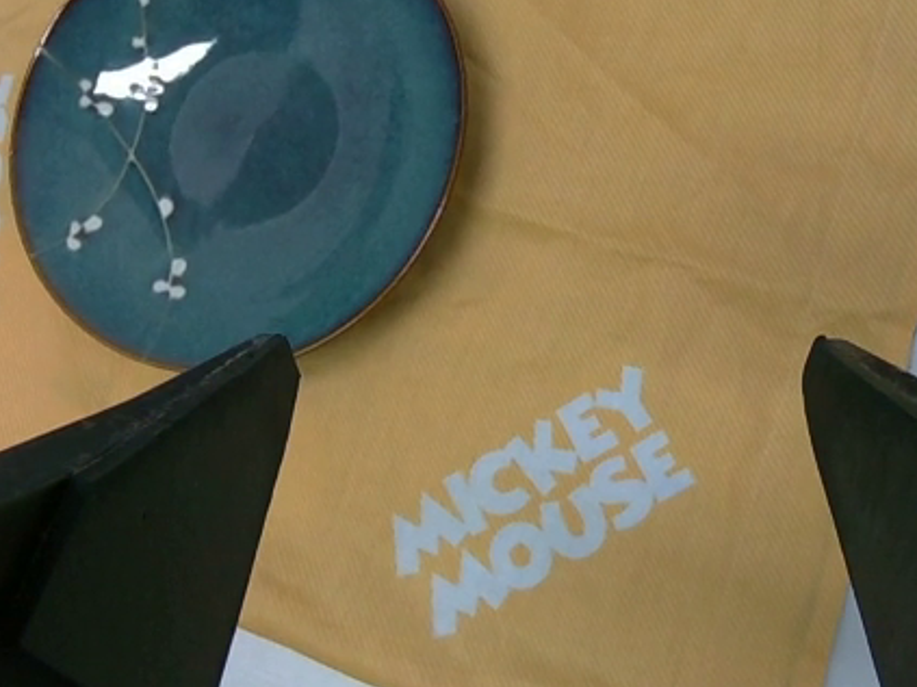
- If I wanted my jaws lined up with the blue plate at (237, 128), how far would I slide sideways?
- 5.5 inches left.
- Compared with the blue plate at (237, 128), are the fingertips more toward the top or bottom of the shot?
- Bottom.
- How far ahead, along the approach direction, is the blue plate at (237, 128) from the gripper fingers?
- Approx. 8.1 inches.
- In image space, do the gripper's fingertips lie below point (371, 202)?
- Yes.
